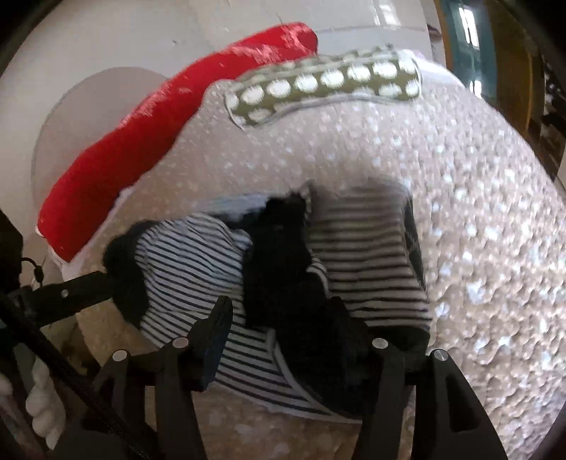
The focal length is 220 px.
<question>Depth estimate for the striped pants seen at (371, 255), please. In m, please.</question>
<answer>0.137 metres.</answer>
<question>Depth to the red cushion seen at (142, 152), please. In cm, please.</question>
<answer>46.0 centimetres.</answer>
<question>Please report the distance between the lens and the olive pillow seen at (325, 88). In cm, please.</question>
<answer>31.7 centimetres.</answer>
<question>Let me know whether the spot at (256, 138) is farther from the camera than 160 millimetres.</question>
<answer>Yep.</answer>
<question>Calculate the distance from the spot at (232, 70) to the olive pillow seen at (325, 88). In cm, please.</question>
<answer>46.0 centimetres.</answer>
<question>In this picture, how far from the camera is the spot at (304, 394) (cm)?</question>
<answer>9.7 centimetres.</answer>
